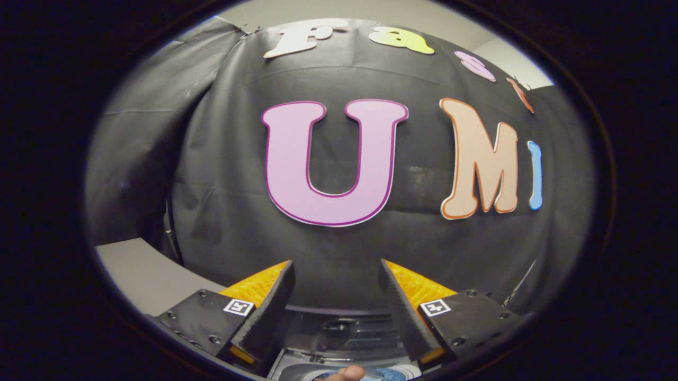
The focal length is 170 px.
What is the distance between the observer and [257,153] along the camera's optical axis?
0.366 m

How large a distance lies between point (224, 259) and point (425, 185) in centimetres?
56.6

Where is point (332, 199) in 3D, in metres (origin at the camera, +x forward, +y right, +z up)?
(0.358, -0.023, -0.004)

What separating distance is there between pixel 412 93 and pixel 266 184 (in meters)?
0.416

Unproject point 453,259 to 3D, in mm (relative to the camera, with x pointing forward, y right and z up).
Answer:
(346, 273, -179)

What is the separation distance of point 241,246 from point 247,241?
0.034 meters

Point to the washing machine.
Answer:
(344, 333)

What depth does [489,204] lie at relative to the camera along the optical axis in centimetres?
32.0

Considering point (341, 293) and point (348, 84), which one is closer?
point (348, 84)

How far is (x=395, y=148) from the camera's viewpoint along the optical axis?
325 mm

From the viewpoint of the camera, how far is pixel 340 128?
1.097 feet

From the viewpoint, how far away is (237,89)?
1.131ft

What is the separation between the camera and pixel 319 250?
37.7cm

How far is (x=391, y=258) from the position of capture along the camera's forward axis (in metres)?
0.361

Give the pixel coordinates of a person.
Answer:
(344, 373)

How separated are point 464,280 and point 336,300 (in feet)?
1.196

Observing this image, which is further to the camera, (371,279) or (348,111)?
(371,279)

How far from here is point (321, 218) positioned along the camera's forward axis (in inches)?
14.39
